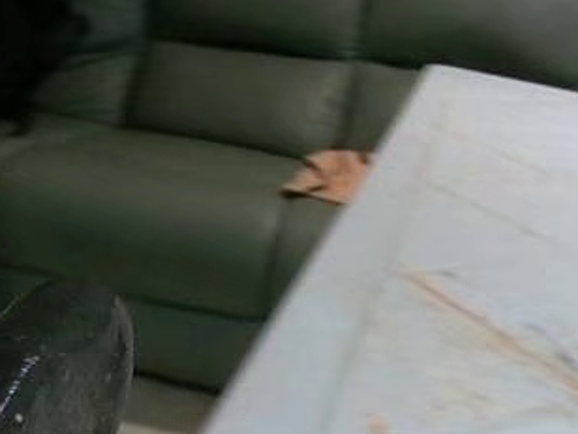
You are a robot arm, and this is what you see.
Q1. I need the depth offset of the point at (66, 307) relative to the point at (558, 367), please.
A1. -0.196 m

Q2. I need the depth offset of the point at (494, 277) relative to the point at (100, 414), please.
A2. 0.272 m

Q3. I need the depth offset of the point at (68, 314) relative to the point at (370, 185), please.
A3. -0.380 m

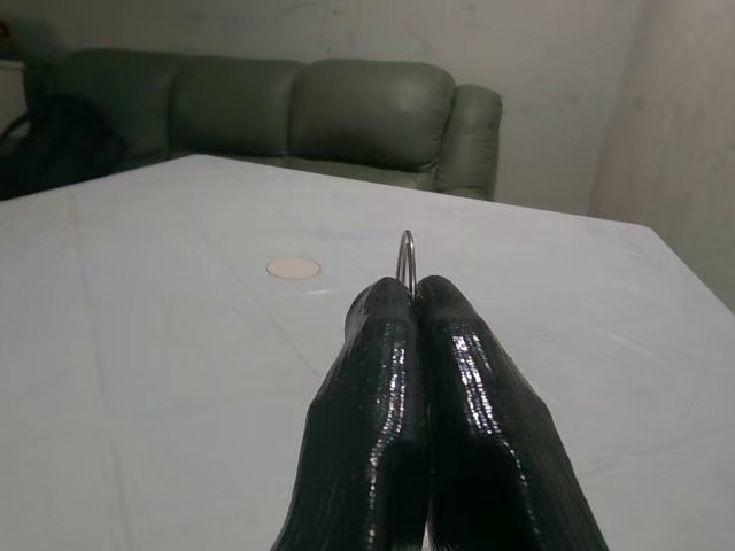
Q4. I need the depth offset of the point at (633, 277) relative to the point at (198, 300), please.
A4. 0.134 m

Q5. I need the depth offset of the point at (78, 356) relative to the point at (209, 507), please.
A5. 0.084 m

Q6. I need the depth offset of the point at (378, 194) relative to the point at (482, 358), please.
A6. 0.726 m

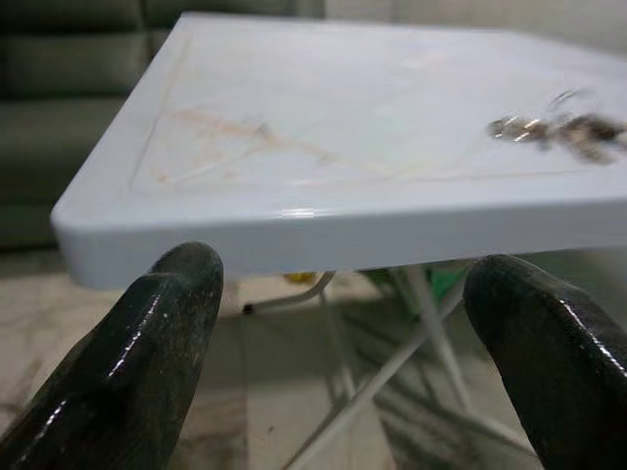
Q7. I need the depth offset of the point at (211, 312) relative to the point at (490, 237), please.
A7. -0.147 m

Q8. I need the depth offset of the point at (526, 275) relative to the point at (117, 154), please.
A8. -0.166 m

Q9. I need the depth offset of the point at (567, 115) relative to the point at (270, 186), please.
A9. 0.141 m

